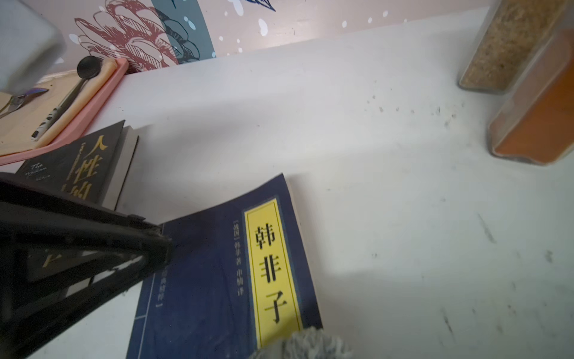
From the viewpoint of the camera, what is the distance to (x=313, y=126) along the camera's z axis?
184mm

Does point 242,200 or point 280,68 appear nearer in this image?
point 242,200

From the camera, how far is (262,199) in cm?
14.7

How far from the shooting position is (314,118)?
0.191m

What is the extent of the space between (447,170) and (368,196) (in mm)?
58

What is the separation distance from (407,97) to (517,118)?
7.5 centimetres

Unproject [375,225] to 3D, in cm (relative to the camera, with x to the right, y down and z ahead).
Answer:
(6.1, 2.9, 13.5)

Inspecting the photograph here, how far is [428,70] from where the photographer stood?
0.198 metres

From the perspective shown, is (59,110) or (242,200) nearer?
(242,200)

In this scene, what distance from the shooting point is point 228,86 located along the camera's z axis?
274 mm

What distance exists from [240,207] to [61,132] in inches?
12.61

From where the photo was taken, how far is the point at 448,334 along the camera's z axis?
0.111m

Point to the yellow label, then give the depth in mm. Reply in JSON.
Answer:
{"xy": [273, 270], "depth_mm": 113}

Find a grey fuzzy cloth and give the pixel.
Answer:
(305, 345)

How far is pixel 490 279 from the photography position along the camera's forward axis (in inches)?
4.64

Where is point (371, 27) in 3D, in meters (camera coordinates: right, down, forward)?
(0.142, -0.230, 0.324)

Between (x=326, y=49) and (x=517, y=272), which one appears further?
(x=326, y=49)

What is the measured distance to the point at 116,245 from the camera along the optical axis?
0.248ft

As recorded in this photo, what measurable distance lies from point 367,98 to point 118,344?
0.840 feet
